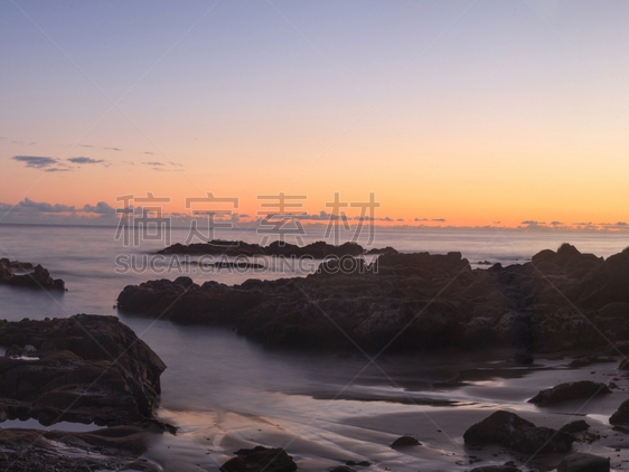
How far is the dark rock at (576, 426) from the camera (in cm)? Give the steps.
Edge pixels: (559, 430), (588, 424)
Actual size ≈ 39.5 cm
Size in the image = sqrt((588 - 559)^2 + (430 - 424)^2) = 30 px
Focal length ≈ 530 px
Depth = focal length * actual size / size in the image = 530 * 39.5 / 30 = 697.8 cm
